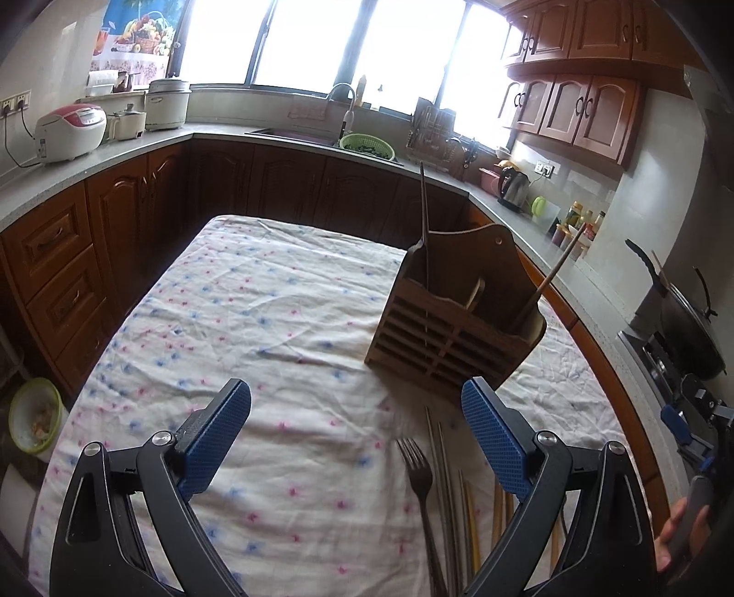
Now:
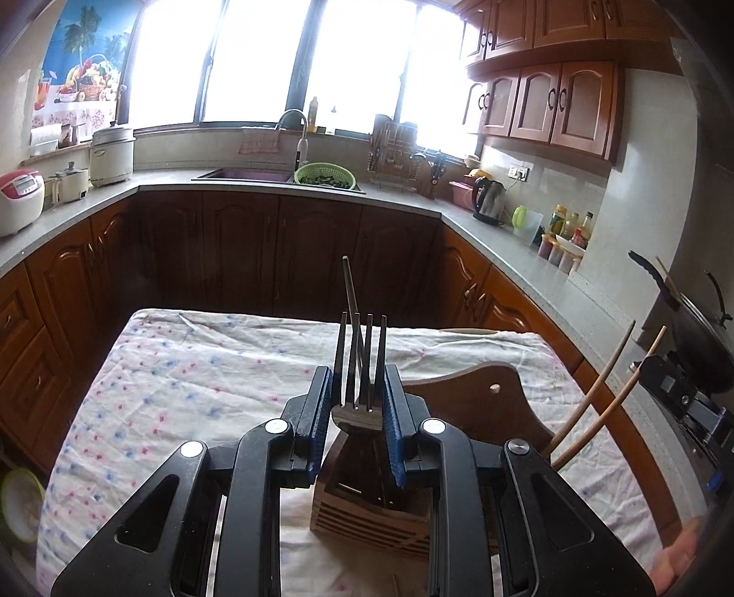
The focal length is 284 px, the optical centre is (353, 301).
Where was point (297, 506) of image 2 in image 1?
[356, 343]
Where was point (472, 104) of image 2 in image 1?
[508, 101]
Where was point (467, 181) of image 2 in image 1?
[496, 170]
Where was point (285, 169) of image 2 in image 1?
[330, 136]
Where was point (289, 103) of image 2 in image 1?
[339, 77]
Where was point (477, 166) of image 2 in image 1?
[507, 157]
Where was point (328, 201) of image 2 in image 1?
[369, 167]
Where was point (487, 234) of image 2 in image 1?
[508, 216]
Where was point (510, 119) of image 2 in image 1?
[540, 118]
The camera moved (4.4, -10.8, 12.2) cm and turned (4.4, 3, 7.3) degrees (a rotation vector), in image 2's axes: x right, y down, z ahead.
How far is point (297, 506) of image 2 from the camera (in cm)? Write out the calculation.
Match in image 1: (356, 343)
Lens distortion: too large to triangulate
Depth: about 20.1 cm
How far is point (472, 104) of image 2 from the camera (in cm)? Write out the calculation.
Match in image 1: (508, 101)
Lens distortion: too large to triangulate
Depth: about 130.6 cm
